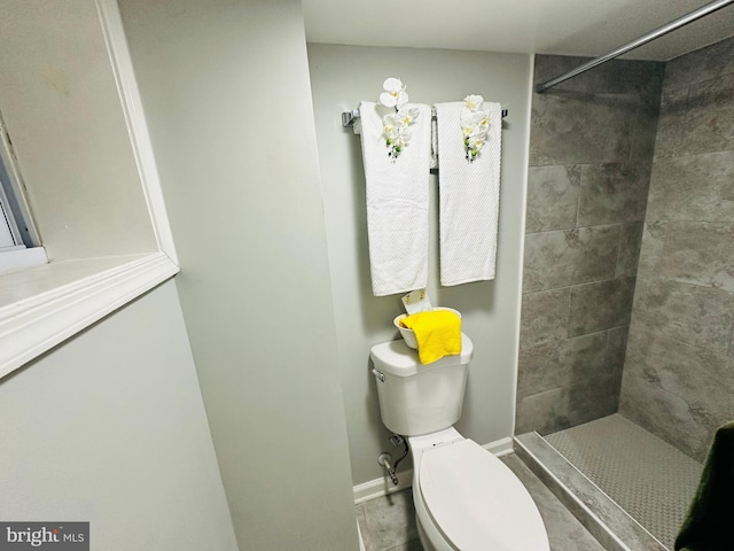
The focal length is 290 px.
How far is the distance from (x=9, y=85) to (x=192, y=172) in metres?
0.32

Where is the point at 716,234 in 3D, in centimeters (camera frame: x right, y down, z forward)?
(147, -17, 122)

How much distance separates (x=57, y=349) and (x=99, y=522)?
242mm

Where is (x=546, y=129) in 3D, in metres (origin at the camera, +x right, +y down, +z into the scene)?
(0.75, -0.61, 1.21)

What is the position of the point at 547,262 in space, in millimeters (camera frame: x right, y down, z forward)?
(840, -61, 1346)

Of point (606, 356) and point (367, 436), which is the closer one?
point (367, 436)

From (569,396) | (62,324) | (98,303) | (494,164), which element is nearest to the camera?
(62,324)

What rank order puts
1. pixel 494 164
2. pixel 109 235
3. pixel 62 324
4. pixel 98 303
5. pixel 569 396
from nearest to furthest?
pixel 62 324
pixel 98 303
pixel 109 235
pixel 494 164
pixel 569 396

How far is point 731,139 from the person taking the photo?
114cm

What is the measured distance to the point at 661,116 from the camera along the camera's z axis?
1.34 m

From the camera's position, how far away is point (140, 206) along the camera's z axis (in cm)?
63

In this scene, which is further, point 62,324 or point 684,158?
point 684,158

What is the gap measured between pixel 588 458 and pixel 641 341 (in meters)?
0.67

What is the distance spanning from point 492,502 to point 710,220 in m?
1.45

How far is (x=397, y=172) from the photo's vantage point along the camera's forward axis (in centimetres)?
100

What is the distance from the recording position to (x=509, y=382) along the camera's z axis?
4.82ft

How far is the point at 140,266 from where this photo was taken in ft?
1.86

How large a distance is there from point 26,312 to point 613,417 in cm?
239

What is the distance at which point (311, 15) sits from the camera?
0.82 m

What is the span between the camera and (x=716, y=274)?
123 centimetres

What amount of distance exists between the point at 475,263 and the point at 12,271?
1.28m

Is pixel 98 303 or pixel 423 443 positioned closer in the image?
pixel 98 303

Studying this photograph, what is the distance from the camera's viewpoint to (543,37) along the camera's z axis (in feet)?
3.34
